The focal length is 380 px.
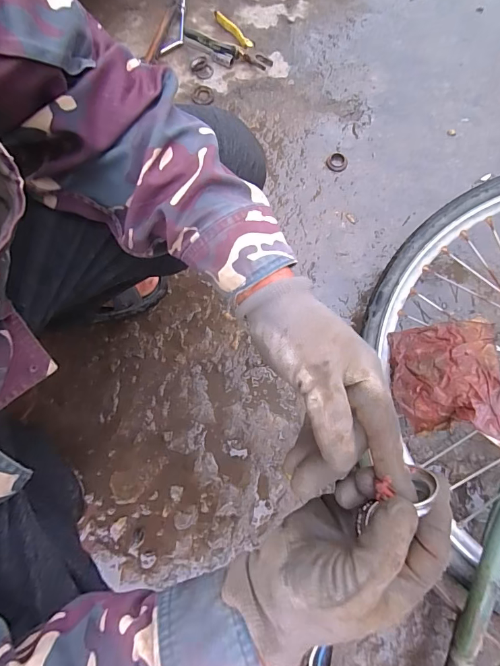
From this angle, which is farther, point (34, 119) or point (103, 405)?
point (103, 405)

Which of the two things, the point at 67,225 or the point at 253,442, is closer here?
the point at 67,225

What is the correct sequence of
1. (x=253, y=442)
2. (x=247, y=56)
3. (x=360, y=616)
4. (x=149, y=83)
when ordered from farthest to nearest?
(x=247, y=56), (x=253, y=442), (x=149, y=83), (x=360, y=616)

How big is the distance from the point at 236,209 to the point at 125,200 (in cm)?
9.8

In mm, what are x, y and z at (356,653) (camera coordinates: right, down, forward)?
(155, 431, 603)

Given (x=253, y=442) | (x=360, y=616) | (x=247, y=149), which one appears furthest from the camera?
(x=253, y=442)

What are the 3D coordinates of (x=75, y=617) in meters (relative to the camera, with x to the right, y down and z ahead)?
(-0.114, 0.186, 0.313)

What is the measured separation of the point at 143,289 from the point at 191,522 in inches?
14.62

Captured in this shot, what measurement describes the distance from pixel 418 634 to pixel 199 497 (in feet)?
1.18

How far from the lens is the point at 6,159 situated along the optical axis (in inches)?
8.84

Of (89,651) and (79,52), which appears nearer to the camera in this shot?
(79,52)

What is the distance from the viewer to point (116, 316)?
2.252 feet

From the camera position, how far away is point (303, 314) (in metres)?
0.27

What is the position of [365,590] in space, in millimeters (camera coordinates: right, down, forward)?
(67, 139, 237)

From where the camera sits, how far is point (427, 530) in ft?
0.89

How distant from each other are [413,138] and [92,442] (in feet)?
2.63

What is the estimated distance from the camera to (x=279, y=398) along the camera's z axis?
0.66m

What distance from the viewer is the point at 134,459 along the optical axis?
67.6 cm

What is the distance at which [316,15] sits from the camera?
74.8cm

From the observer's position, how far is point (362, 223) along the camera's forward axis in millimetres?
681

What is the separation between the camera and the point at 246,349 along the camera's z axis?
2.214 feet

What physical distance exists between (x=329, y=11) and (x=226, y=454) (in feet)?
3.08

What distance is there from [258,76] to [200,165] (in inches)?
24.81
